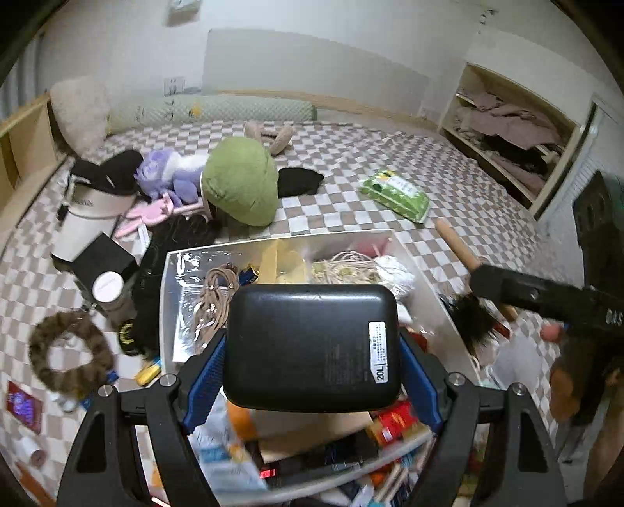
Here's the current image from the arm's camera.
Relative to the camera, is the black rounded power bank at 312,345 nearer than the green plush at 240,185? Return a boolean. True
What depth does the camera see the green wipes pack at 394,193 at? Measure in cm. 53.7 cm
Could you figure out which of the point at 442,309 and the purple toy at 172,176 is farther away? The purple toy at 172,176
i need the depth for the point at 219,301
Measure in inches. 9.0 in
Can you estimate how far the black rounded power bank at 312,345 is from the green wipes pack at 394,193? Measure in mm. 532 mm
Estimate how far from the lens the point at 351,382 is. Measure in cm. 8.5 cm
